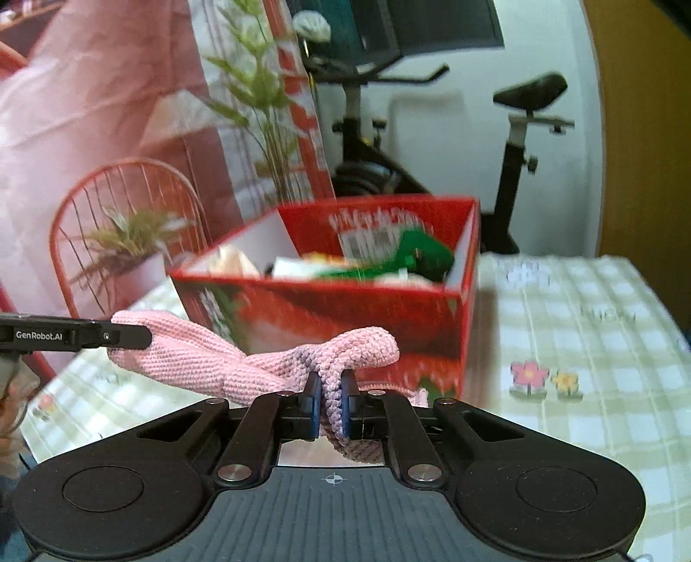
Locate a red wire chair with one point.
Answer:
[62, 271]

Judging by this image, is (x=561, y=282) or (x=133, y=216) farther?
(x=133, y=216)

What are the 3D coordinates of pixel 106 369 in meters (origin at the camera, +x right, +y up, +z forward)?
(-0.360, -0.107, 0.418)

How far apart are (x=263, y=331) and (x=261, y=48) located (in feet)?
3.06

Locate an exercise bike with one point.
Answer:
(518, 143)

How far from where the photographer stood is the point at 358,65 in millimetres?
1222

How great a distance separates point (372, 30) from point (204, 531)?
170.7 cm

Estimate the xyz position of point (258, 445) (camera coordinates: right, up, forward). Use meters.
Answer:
(-0.016, -0.032, 0.066)

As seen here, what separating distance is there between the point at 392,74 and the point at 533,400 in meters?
1.35

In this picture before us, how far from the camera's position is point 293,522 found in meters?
0.04

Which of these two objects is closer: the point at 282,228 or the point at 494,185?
the point at 282,228

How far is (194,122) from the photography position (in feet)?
2.23

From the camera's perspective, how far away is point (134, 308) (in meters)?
0.59

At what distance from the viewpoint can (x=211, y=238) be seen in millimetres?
812

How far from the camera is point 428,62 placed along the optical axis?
3.185ft

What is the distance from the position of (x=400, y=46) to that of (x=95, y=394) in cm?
160.4

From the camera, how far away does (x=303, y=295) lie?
25.0cm

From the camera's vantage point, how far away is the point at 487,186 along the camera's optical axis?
3.612ft

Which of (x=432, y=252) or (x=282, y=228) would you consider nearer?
(x=432, y=252)
